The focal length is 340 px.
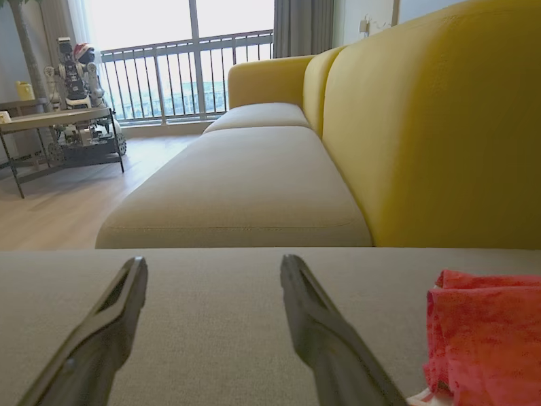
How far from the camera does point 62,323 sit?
30.1 cm

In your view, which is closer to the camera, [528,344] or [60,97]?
[528,344]

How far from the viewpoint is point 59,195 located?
1.953 metres

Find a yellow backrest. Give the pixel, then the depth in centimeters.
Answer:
[474,115], 55.4 centimeters

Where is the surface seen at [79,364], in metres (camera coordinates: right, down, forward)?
(-0.041, 0.035, 0.064)

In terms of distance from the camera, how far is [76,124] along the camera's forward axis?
2.891 m

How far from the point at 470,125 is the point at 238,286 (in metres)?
0.427

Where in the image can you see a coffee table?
(52, 125)

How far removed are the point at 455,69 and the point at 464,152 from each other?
0.121m

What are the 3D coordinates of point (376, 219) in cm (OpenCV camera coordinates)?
(19.7, 3.3, 68.0)

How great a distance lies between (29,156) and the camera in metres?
2.730

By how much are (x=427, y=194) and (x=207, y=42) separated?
375.4cm

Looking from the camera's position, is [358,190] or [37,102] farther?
[37,102]

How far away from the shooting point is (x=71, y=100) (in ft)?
8.895

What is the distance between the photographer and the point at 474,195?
0.585m

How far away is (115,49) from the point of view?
12.590 ft

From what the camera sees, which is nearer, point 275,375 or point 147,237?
point 275,375

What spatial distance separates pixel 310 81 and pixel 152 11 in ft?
8.502

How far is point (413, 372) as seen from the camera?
0.858 ft
